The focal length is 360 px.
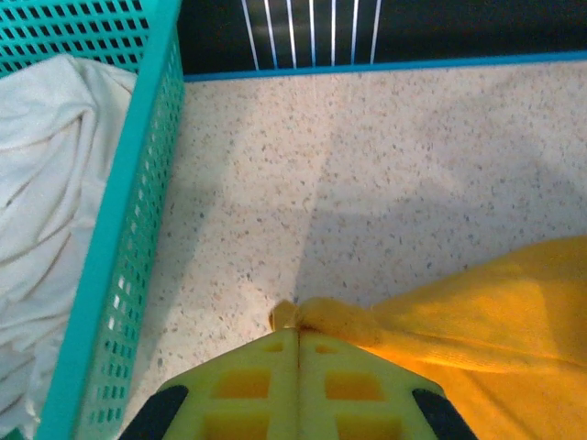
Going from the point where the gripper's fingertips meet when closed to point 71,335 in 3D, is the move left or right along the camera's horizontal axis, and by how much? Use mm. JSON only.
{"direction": "left", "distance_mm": 85}

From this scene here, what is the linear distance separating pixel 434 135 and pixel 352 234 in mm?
109

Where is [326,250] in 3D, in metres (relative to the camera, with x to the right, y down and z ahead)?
(0.023, 0.022, 0.249)

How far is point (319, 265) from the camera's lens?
24.5 cm

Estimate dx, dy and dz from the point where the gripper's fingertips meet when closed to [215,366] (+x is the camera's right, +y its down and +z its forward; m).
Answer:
(-0.017, -0.005, -0.022)

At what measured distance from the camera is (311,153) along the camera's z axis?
28.7 cm

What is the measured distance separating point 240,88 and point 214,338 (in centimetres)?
21.8

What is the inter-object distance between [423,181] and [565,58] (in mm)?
184

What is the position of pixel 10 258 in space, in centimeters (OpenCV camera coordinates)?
(-19.3, 2.6, 24.0)

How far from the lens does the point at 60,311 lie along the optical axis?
0.707ft

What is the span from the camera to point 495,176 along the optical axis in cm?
26.3

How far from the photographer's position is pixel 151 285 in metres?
0.249

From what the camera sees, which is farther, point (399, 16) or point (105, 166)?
point (399, 16)

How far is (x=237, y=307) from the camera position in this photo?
23.7 centimetres

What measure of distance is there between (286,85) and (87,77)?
0.161 meters

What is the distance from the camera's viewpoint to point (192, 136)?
1.001 ft

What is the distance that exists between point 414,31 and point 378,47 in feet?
0.106

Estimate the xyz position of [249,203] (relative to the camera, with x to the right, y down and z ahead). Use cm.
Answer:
(-3.3, -1.2, 27.2)

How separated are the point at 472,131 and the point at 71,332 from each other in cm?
29.4

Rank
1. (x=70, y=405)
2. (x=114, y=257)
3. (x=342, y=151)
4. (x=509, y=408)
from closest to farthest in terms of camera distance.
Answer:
(x=70, y=405) → (x=114, y=257) → (x=509, y=408) → (x=342, y=151)

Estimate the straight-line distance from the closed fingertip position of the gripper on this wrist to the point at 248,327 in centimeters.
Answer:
14.6

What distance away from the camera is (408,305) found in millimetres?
215

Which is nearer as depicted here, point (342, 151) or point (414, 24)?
point (342, 151)

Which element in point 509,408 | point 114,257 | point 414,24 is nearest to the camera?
point 114,257

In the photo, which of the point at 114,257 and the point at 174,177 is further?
the point at 174,177

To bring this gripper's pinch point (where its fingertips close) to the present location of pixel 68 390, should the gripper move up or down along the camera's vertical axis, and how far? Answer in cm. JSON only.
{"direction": "down", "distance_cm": 2.6}

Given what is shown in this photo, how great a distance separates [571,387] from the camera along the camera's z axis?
19.3 cm
